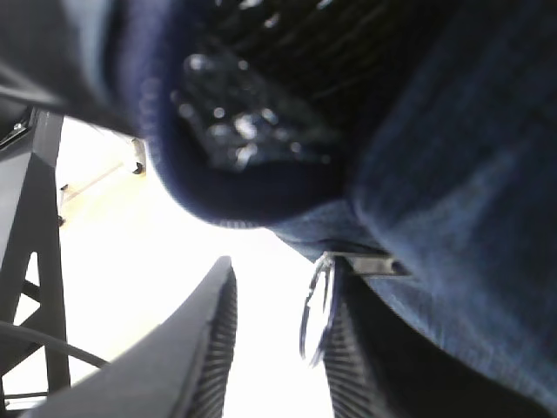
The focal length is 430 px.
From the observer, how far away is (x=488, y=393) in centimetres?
6.0

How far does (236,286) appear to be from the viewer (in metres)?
0.113

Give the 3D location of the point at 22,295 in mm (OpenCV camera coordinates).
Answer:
(-224, 89, 373)

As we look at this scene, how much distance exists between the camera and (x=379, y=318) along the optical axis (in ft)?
0.279

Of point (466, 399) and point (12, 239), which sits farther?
point (12, 239)

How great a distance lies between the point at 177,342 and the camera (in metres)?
0.077

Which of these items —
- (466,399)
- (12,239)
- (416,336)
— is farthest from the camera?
(12,239)

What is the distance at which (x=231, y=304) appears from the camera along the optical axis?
10.6cm

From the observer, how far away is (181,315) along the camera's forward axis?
87 millimetres

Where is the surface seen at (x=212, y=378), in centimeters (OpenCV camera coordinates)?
(-1.4, 3.7, 8.6)

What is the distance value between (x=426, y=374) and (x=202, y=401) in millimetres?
38

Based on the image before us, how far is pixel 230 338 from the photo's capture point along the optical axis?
0.349ft

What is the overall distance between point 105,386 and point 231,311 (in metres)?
0.045

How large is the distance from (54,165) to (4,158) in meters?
0.040

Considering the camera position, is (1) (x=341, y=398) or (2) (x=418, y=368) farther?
(1) (x=341, y=398)

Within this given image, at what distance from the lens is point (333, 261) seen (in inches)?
4.39

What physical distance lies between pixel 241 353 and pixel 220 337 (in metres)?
0.119
